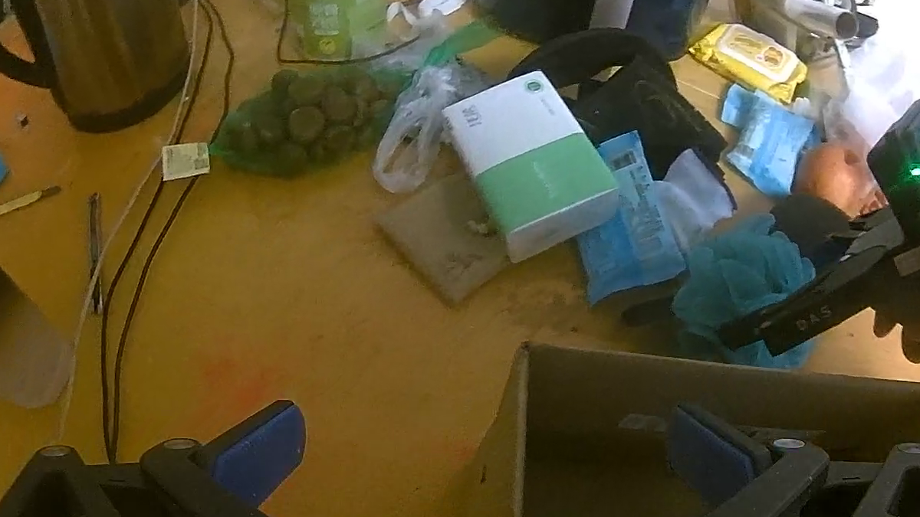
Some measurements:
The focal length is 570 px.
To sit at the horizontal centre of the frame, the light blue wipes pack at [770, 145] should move left.
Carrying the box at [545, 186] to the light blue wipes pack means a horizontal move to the right in the frame.
